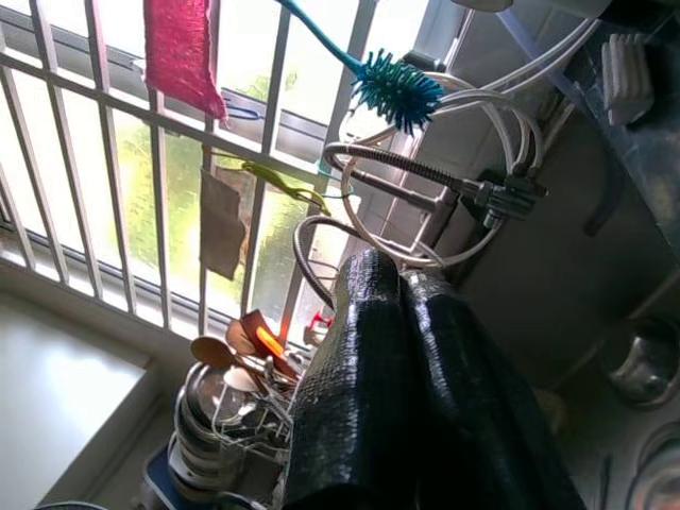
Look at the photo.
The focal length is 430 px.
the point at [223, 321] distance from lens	110.0 cm.
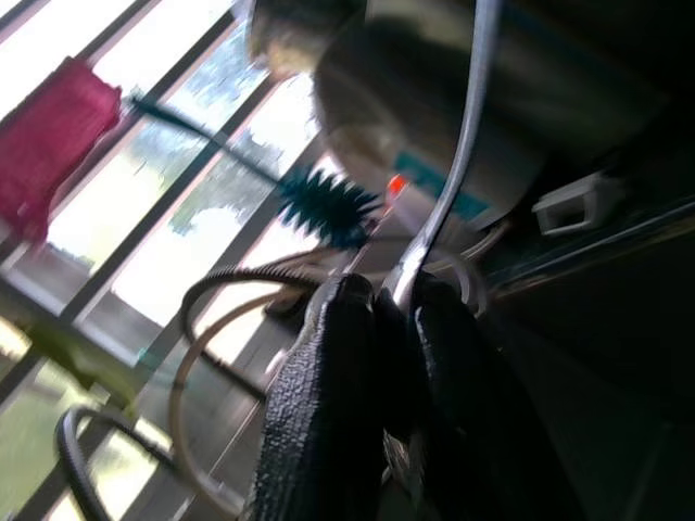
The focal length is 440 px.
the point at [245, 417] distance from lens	43.0 cm.
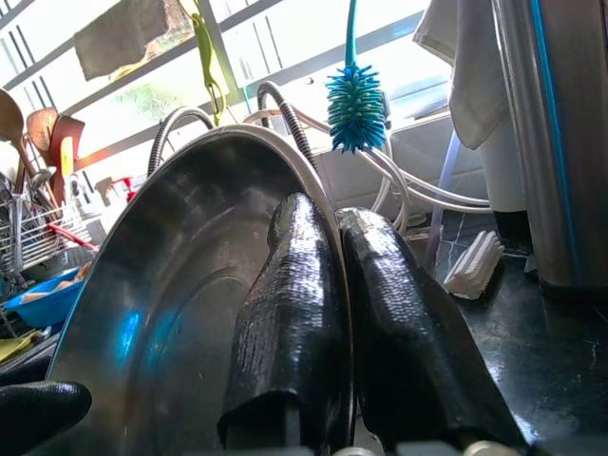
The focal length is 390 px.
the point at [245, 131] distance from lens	14.5 cm.
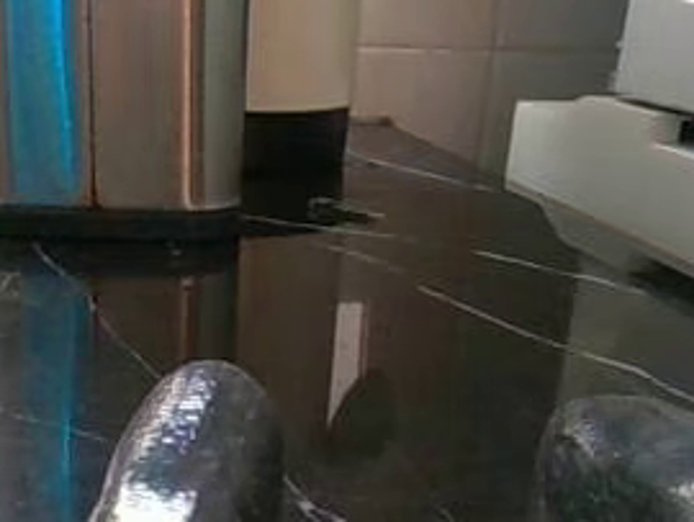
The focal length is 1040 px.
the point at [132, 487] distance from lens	7.3 cm.
